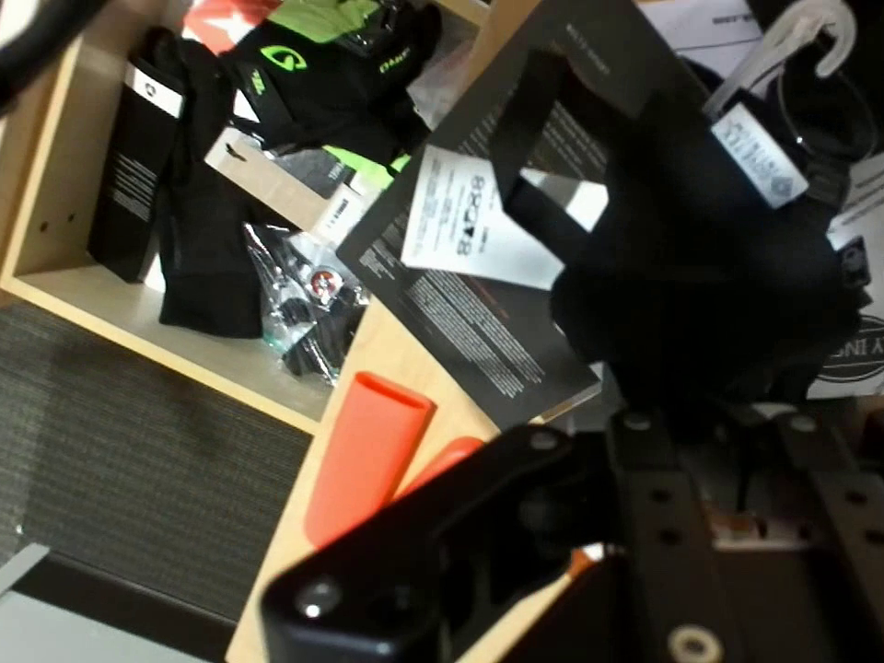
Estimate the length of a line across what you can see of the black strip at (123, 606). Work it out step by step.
Physical size ≈ 9.0 cm
Endpoints: (116, 627), (133, 582)
Size in pixels = sqrt((133 - 116)^2 + (627 - 582)^2) = 48 px
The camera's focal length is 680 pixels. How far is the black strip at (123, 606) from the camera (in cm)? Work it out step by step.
Distance from the camera = focal length * physical size / size in pixels = 680 * 9.0 / 48 = 127.5 cm
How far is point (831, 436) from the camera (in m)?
0.119
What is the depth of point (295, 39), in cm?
49.0
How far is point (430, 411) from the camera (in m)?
0.365
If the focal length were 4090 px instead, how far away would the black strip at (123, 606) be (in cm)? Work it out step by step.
Distance from the camera = focal length * physical size / size in pixels = 4090 * 9.0 / 48 = 766.9 cm
